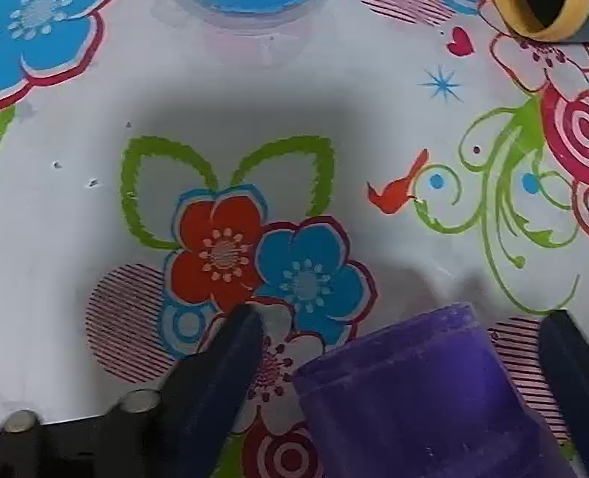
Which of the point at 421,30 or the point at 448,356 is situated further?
the point at 421,30

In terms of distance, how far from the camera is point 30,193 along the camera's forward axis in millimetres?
148

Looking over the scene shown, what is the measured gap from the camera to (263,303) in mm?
147

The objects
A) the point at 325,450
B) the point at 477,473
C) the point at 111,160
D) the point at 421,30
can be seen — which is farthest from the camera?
the point at 421,30

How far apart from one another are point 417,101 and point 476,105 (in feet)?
0.089

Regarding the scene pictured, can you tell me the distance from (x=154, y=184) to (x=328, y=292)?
70 mm

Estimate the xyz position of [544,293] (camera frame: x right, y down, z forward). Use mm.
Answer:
(94, 23, 155)

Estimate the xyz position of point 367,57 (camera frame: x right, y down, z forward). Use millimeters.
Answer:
(28, -73, 173)

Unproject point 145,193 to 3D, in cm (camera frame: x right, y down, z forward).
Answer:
(-5.2, -1.4, 15.2)

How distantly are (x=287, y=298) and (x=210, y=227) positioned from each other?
3.5 centimetres

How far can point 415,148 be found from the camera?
0.165 m

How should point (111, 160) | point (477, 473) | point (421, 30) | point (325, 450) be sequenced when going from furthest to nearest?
point (421, 30)
point (111, 160)
point (325, 450)
point (477, 473)

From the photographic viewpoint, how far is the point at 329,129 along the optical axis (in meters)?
0.164

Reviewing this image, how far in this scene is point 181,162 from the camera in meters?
0.156

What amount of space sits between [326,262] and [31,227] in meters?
0.108

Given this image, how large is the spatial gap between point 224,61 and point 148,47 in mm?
33

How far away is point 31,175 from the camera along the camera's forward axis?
5.89 inches

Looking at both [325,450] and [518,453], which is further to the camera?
[325,450]

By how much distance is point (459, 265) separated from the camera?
0.155 metres

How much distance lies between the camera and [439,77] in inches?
6.86

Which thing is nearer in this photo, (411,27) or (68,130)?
(68,130)

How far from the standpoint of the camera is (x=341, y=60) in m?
0.172

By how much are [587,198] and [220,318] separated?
6.18 inches
